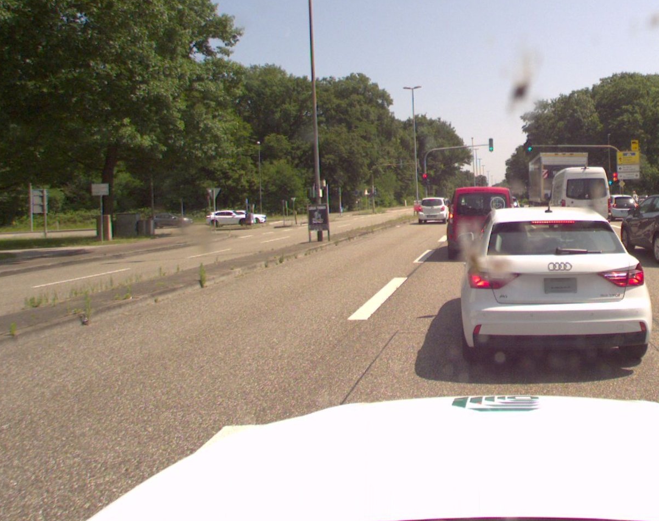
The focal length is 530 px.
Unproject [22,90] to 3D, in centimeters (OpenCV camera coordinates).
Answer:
(-946, -560, 2049)

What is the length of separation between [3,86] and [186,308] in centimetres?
1517

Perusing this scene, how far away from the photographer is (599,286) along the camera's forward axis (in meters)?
4.16

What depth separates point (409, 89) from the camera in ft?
136

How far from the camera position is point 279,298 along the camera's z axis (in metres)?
9.00

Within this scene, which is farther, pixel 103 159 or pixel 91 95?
pixel 103 159

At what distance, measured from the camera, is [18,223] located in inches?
3200

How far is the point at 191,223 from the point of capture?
64.0 m

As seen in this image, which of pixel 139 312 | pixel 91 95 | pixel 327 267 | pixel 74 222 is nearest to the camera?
pixel 139 312

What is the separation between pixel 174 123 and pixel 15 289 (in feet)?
73.3

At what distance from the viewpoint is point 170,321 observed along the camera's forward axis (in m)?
7.81

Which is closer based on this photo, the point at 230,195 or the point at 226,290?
the point at 226,290

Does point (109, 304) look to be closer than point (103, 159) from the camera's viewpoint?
Yes

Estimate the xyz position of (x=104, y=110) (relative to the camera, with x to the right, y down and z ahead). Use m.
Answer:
(-7.78, -5.55, 22.31)

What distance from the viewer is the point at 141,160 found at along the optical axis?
134 feet

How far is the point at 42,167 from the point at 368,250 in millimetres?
28690

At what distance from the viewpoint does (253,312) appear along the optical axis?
7.99 m

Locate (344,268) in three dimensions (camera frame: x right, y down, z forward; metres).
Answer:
(0.44, 0.16, 12.16)

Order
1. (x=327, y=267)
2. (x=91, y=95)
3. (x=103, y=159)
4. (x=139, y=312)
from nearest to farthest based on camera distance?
1. (x=139, y=312)
2. (x=327, y=267)
3. (x=91, y=95)
4. (x=103, y=159)

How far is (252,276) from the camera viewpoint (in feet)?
38.1

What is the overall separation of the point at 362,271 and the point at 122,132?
23723 millimetres

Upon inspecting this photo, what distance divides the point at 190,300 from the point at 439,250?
25.7ft

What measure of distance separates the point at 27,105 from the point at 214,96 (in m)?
15.7
